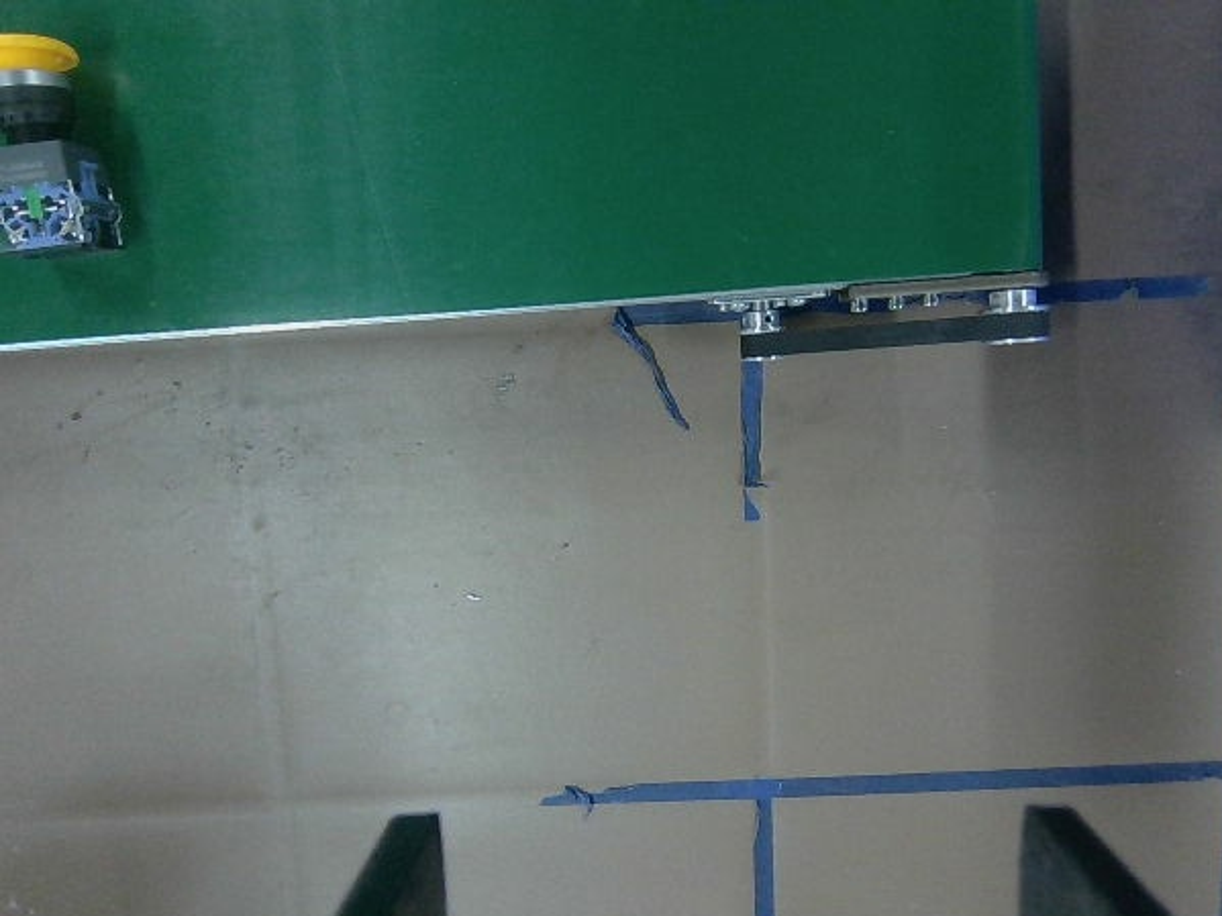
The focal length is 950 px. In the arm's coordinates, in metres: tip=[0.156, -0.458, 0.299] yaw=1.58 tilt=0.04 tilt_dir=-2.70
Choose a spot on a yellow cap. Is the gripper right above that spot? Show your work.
Yellow cap: pixel (37, 52)
Where the gripper would land: (695, 563)
Offset right in the picture: about -0.248 m
Offset up in the picture: about 0.216 m
Picture right, in the arm's axes = (cos(yaw), sin(yaw)) = (cos(1.58), sin(1.58)) = (-0.009, 1.000)
Picture up, in the arm's axes = (-sin(yaw), cos(yaw)) = (-1.000, -0.009)
Move = offset right * picture right + offset up * picture up = -0.248 * (-0.009, 1.000) + 0.216 * (-1.000, -0.009) = (-0.214, -0.250) m
Goal = tip + move = (0.156, -0.458) + (-0.214, -0.250) = (-0.058, -0.708) m
Length of the move = sqrt((-0.214)^2 + (-0.250)^2) = 0.329 m
Lined up (within 0.02 m)? 0.329 >= 0.02, so no
